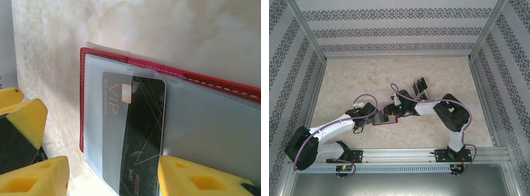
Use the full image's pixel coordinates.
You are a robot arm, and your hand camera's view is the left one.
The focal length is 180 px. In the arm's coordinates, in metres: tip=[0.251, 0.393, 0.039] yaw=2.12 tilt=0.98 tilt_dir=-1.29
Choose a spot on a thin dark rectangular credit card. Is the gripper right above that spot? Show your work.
Thin dark rectangular credit card: at (138, 136)
Going straight down, the gripper lands at: (148, 150)
Offset right in the image ≈ -0.009 m
Offset up in the image ≈ 0.007 m
Image right, in the arm's axes = (cos(yaw), sin(yaw)) = (cos(2.12), sin(2.12)) = (-0.522, 0.853)
Image up, in the arm's axes = (-sin(yaw), cos(yaw)) = (-0.853, -0.522)
Move = offset right × image right + offset up × image up = -0.009 × (-0.522, 0.853) + 0.007 × (-0.853, -0.522) = (-0.001, -0.011) m
New position = tip + move = (0.251, 0.393) + (-0.001, -0.011) = (0.250, 0.382) m
Distance to move = √((-0.001)² + (-0.011)²) = 0.011 m
Lined up (within 0.02 m)? 0.011 < 0.02, so yes
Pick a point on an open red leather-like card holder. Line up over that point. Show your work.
Open red leather-like card holder: at (214, 127)
Going straight down, the gripper lands at: (148, 150)
Offset right in the image ≈ 0.033 m
Offset up in the image ≈ 0.025 m
Image right, in the arm's axes = (cos(yaw), sin(yaw)) = (cos(2.12), sin(2.12)) = (-0.522, 0.853)
Image up, in the arm's axes = (-sin(yaw), cos(yaw)) = (-0.853, -0.522)
Move = offset right × image right + offset up × image up = 0.033 × (-0.522, 0.853) + 0.025 × (-0.853, -0.522) = (-0.039, 0.015) m
New position = tip + move = (0.251, 0.393) + (-0.039, 0.015) = (0.212, 0.408) m
Distance to move = √((-0.039)² + 0.015²) = 0.042 m
Lined up to begin with (within 0.02 m)? 0.042 ≥ 0.02, so no
